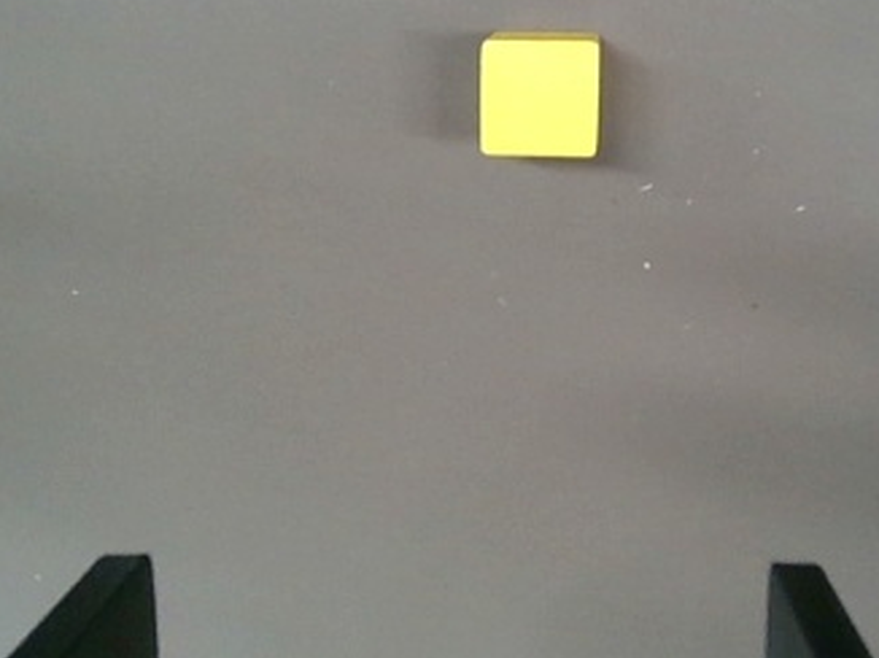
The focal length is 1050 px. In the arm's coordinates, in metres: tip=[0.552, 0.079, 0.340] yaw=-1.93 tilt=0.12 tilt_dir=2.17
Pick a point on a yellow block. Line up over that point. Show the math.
Yellow block: pixel (543, 98)
Where the gripper would land: (559, 181)
Error right in the picture ~ -0.005 m
Error up in the picture ~ 0.045 m
Picture right, in the arm's axes = (cos(yaw), sin(yaw)) = (cos(-1.93), sin(-1.93)) = (-0.352, -0.936)
Picture up, in the arm's axes = (-sin(yaw), cos(yaw)) = (0.936, -0.352)
Move = error right * picture right + error up * picture up = -0.005 * (-0.352, -0.936) + 0.045 * (0.936, -0.352) = (0.044, -0.011) m
New position = tip + move = (0.552, 0.079) + (0.044, -0.011) = (0.596, 0.068) m
Distance to move = sqrt(0.044**2 + (-0.011)**2) = 0.045 m
Lined up already (within 0.02 m)? 0.045 >= 0.02, so no
